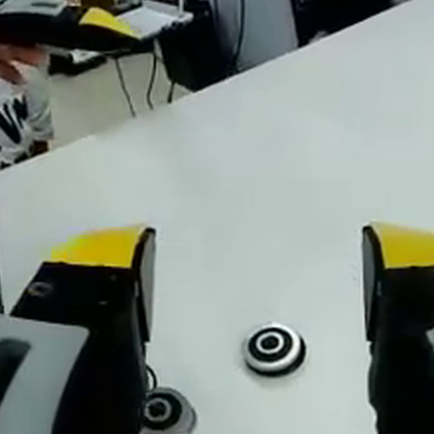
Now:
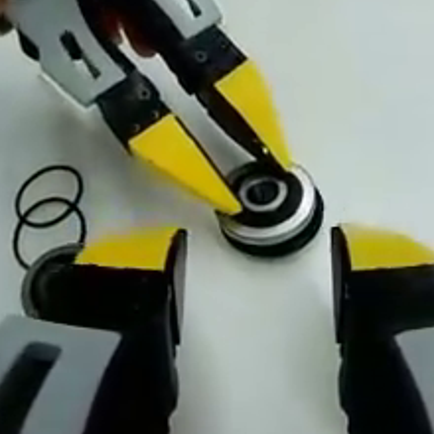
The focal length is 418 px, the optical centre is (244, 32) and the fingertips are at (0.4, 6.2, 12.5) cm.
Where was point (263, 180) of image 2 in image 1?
[268, 335]
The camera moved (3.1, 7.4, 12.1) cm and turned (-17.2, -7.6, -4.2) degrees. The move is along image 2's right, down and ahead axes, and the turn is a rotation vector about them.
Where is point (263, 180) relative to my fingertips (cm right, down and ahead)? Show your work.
In image 1: (268, 335)
Lens distortion: too large to triangulate
Estimated depth ~ 16.0 cm
Right of the camera ~ 0.8 cm
Down from the camera ~ 5.9 cm
Offset = (right, down, depth) - fingertips = (0.8, 5.9, 16.0) - (0.4, 6.2, 12.5) = (0.4, -0.3, 3.5) cm
If I closed now, would that point be between the fingertips? no
